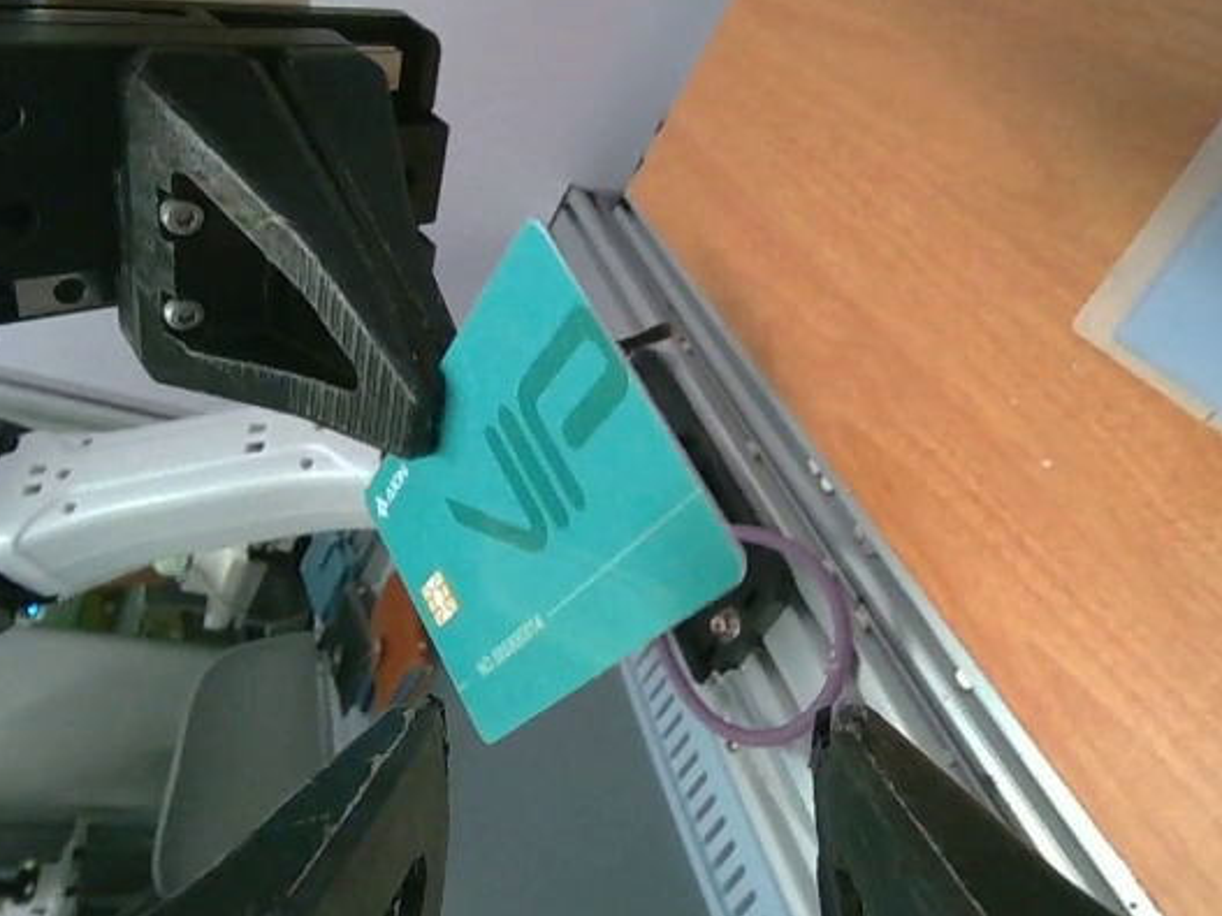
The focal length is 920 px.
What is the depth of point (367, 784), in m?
0.07
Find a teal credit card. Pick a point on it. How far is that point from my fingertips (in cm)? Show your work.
Where the fingertips would meet: at (630, 750), depth ≈ 9.5 cm
Teal credit card: at (555, 536), depth ≈ 13.3 cm
Forward = object depth − fingertip depth = 13.3 − 9.5 = 3.8 cm
Right of the fingertips ≈ -1.1 cm
Down from the fingertips ≈ -1.8 cm
Total distance = √(forward² + right² + down²) = √(3.8² + (-1.1)² + (-1.8)²) = 4.3 cm
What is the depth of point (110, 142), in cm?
16.2
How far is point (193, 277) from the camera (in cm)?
17.0
